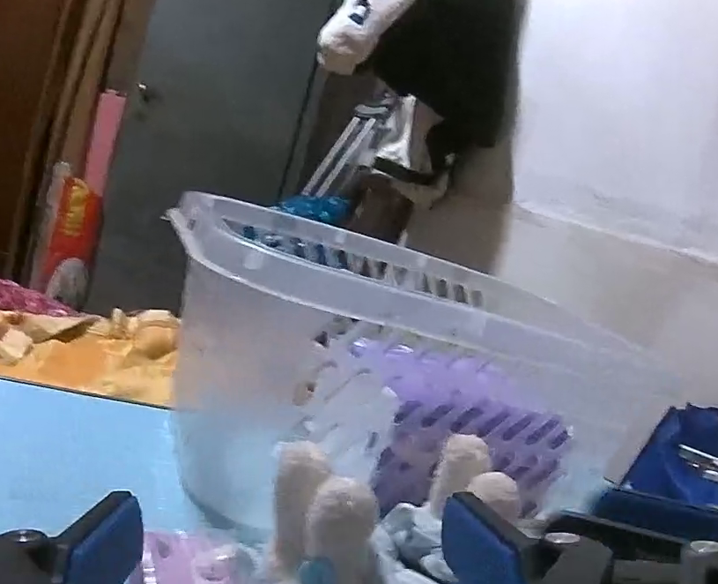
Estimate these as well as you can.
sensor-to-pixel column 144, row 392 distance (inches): 41
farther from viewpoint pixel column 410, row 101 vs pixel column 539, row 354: pixel column 410, row 101
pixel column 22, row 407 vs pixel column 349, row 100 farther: pixel column 349, row 100
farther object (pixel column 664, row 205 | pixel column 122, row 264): pixel column 122, row 264
